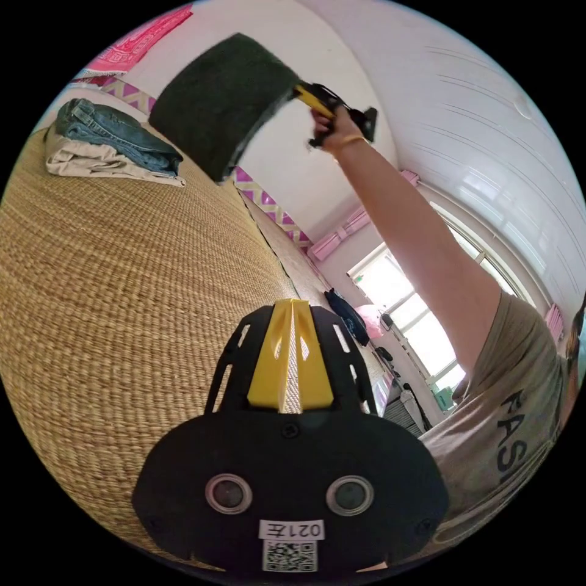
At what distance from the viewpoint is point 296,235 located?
3074 millimetres

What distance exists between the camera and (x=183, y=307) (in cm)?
22.4

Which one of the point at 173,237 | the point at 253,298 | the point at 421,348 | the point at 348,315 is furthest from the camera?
the point at 421,348

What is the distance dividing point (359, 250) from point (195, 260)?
3047 mm

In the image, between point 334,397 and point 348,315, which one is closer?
point 334,397

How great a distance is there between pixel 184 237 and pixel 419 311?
3.072m

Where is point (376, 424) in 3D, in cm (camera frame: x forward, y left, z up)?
(4.6, -2.8, -4.4)

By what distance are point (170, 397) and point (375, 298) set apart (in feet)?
10.111

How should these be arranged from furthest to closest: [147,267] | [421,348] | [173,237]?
[421,348] > [173,237] > [147,267]

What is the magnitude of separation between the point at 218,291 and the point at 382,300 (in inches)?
115.44

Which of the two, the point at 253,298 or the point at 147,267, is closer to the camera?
the point at 147,267

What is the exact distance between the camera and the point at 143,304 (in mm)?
167

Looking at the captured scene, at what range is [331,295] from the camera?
4.875 feet

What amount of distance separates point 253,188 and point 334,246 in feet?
5.764

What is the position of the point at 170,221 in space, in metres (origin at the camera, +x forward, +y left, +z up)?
(0.313, 0.291, 0.180)

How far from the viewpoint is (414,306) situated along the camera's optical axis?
96.10 inches

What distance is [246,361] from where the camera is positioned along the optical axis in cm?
7.6

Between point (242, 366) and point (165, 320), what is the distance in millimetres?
182

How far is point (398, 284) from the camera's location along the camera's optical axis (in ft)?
8.777

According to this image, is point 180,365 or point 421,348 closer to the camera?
point 180,365

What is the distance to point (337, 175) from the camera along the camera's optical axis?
94.88 inches

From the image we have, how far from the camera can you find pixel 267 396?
0.207 ft

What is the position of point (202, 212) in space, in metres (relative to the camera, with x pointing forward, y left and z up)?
(0.498, 0.319, 0.298)
